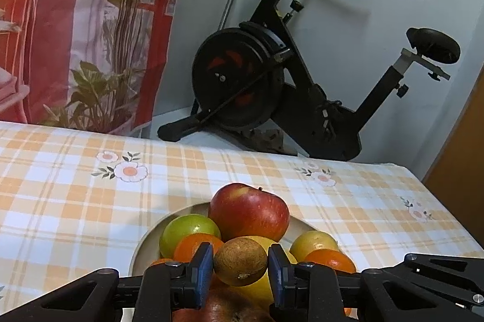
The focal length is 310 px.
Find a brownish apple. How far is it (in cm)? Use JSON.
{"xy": [227, 313], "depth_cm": 16.1}
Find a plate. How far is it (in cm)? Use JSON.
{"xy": [147, 252], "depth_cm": 22.3}
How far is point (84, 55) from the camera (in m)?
0.620
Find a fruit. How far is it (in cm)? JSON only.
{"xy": [241, 210], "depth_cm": 24.4}
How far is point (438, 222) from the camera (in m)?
0.432
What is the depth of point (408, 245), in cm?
35.8
